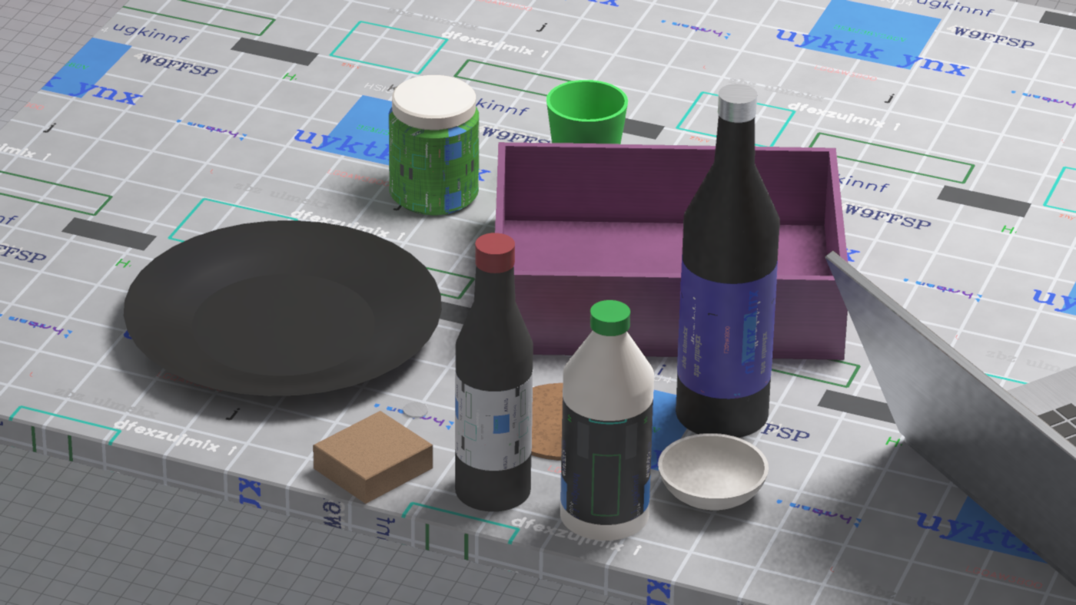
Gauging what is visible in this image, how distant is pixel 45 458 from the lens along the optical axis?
13.919 feet

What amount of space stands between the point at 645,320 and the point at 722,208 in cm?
21.1

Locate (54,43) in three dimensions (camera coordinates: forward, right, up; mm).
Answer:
(5011, -631, 339)

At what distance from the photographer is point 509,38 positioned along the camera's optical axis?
3.635 meters

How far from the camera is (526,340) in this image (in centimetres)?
294.7

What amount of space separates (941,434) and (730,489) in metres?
0.174

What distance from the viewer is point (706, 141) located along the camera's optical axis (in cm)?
348.3

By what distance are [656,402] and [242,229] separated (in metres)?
0.417

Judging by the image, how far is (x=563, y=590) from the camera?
4.058 meters

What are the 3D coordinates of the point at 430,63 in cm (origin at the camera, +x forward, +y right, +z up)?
(359.4, -10.0, 22.4)

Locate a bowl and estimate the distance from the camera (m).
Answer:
[712,471], 3.052 m

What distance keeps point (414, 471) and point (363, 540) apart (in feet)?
3.594

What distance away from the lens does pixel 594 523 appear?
297.3cm

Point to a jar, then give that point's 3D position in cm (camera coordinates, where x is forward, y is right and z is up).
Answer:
[433,145], at (332.6, -9.0, 13.6)

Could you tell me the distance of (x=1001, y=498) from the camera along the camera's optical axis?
9.719ft

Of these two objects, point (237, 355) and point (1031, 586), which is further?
point (237, 355)

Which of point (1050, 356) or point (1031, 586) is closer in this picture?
point (1031, 586)

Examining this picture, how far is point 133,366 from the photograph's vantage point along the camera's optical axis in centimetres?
317.1
